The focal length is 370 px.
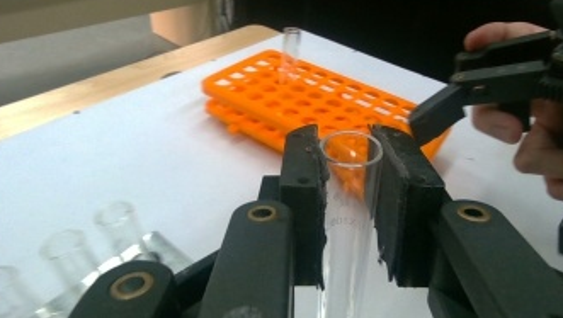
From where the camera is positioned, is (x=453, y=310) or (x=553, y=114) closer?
(x=453, y=310)

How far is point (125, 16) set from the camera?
1.606 m

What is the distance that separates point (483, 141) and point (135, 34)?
7.265ft

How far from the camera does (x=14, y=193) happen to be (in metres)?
0.330

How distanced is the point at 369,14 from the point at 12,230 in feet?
3.787

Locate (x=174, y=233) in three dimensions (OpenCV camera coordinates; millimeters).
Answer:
(-85, 60, 304)

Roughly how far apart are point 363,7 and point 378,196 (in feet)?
4.102

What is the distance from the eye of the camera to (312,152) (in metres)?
0.094

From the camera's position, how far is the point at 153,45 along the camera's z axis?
211.3cm

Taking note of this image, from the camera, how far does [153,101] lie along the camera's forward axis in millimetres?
452

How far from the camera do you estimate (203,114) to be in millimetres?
435

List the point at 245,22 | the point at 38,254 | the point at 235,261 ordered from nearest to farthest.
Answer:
the point at 235,261, the point at 38,254, the point at 245,22

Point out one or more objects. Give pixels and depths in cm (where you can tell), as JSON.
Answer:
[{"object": "clear glass test tube", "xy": [347, 210]}, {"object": "orange rack", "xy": [305, 101], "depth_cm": 37.7}]

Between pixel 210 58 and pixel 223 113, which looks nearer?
pixel 223 113

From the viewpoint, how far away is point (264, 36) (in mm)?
673

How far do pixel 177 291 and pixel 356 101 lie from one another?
33.9 cm

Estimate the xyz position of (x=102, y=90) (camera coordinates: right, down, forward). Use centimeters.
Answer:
(-23.5, -9.0, 50.3)

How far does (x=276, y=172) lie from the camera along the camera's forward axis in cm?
36.3
